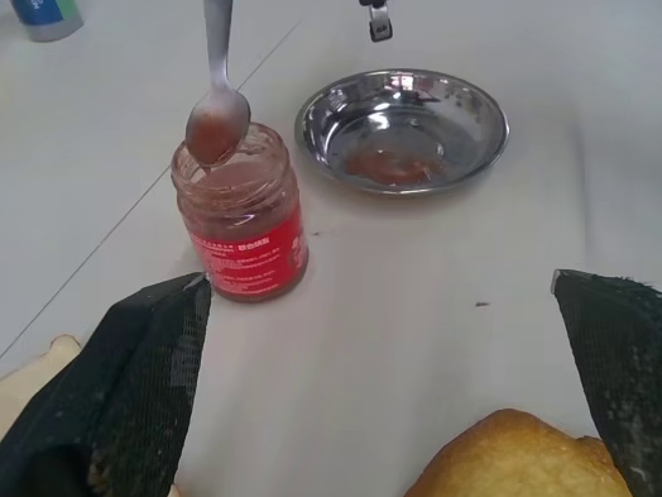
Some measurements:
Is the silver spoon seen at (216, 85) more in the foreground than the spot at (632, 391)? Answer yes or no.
No.

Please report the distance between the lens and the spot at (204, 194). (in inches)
Looks like 8.2 inches.

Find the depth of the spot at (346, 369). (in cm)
I'd estimate 23.2 centimeters.

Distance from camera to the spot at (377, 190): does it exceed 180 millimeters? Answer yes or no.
Yes.

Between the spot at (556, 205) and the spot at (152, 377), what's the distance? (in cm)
roughly 27.4 centimeters

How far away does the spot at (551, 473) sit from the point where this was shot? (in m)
0.175 meters.

